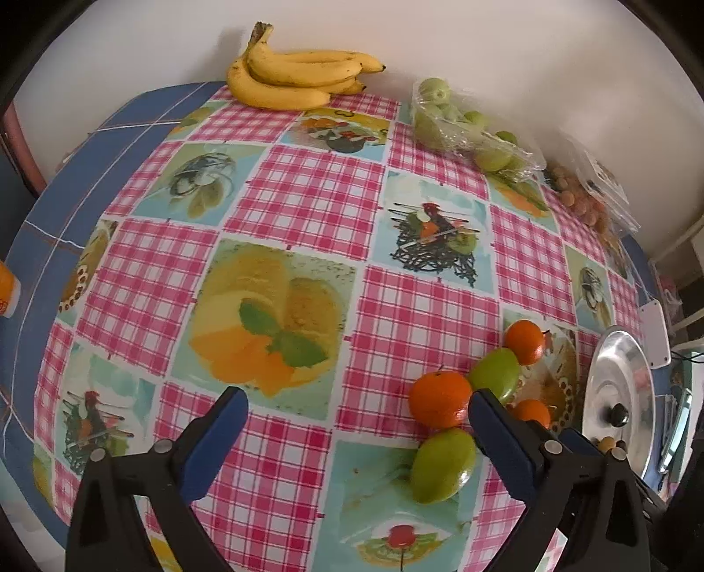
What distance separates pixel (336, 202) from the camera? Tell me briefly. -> Roughly 22.4 cm.
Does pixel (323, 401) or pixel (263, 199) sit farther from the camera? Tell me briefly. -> Farther: pixel (263, 199)
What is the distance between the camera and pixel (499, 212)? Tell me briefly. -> It's roughly 26.0 cm from the lens.
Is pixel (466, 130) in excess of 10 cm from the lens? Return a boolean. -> true
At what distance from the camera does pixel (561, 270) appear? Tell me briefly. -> Depth: 25.1 cm.
